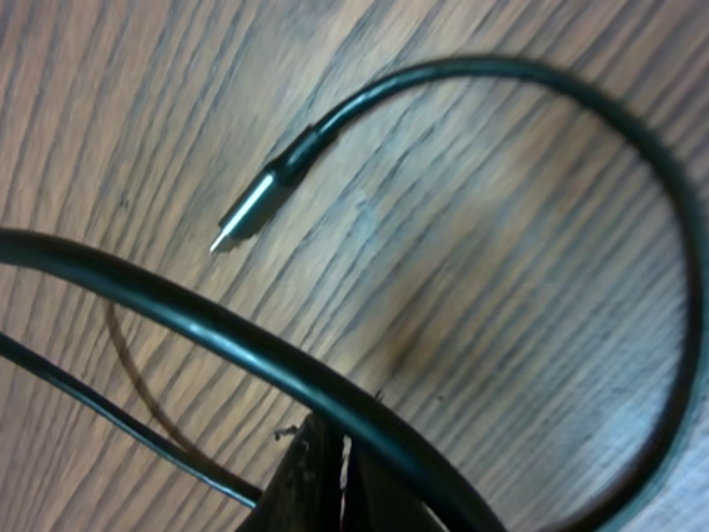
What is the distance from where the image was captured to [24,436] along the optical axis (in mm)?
180

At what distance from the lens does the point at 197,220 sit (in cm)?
14.0

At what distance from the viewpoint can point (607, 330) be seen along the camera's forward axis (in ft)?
0.39

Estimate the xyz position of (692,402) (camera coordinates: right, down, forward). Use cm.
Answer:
(8.3, 3.4, 11.7)

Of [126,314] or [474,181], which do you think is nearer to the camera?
[474,181]

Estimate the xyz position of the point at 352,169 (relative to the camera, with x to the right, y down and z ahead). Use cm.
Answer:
(-0.1, -2.5, 12.5)

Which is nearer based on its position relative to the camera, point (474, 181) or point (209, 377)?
point (474, 181)

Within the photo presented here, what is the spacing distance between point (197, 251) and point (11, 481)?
0.14m

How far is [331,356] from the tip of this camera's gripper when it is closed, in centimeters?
4.5

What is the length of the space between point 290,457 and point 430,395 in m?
0.07

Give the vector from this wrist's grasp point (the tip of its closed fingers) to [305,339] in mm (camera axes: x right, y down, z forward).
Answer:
(-14, -13, 45)

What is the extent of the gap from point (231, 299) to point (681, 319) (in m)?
0.12

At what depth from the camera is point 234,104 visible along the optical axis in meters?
0.13

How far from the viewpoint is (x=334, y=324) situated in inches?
5.38

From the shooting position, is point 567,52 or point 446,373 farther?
point 446,373

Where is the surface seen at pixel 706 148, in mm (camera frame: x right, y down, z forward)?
(77, -26, 104)

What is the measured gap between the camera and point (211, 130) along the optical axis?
0.432ft

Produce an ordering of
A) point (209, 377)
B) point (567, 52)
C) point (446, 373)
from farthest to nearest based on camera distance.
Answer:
1. point (209, 377)
2. point (446, 373)
3. point (567, 52)

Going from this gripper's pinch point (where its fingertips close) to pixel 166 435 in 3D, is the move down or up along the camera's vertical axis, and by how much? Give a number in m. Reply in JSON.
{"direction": "down", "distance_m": 0.023}

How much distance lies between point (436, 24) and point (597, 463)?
11.9cm

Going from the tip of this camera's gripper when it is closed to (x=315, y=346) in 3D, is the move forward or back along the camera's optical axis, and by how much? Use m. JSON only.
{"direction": "forward", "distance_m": 0.045}

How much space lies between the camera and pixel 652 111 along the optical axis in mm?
105

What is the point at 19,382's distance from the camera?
0.570ft

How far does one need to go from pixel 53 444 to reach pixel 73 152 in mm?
109

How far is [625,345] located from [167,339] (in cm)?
13.2

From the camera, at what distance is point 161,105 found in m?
0.13

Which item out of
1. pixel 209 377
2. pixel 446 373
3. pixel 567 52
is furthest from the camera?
pixel 209 377
